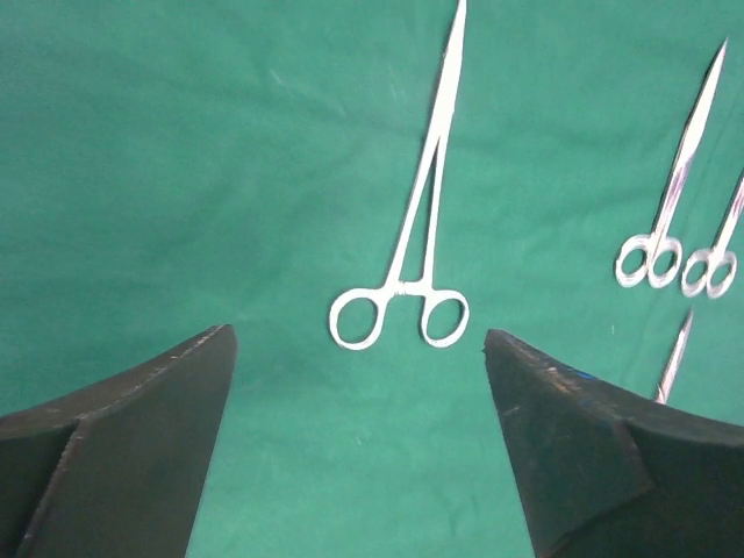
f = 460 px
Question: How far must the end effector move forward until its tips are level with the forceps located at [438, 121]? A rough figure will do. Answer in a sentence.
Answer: That'd be 10 centimeters.

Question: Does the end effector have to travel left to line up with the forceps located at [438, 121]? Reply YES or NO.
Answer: NO.

